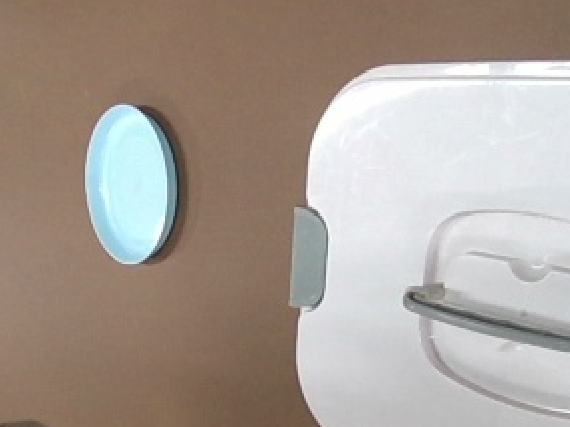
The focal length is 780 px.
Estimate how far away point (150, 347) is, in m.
0.961
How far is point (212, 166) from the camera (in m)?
0.820
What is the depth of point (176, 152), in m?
0.868
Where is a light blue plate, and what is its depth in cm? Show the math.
Position in the image: (131, 182)
Edges: (130, 105), (130, 262)
Apparent size = 262 − 105 = 157 px
Real size ≈ 18.6 cm
Depth = focal length × real size ÷ apparent size = 780 × 18.6 ÷ 157 = 92.4 cm
